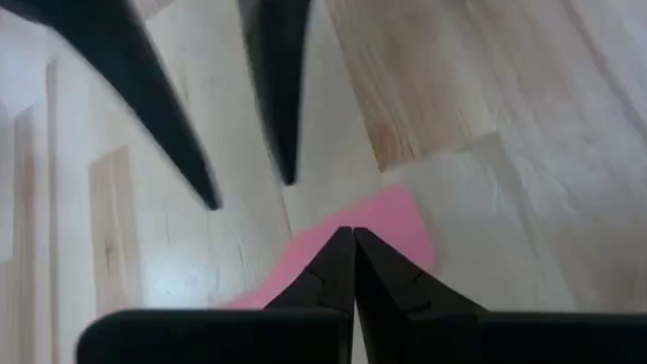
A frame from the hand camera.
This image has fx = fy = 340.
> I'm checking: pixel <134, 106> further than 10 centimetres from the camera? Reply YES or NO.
NO
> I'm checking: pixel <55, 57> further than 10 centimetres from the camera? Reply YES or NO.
YES
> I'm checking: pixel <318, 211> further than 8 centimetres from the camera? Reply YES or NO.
YES
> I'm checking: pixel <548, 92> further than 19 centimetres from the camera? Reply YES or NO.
NO
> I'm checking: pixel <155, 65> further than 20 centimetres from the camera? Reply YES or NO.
NO
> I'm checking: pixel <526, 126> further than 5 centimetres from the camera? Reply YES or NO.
YES
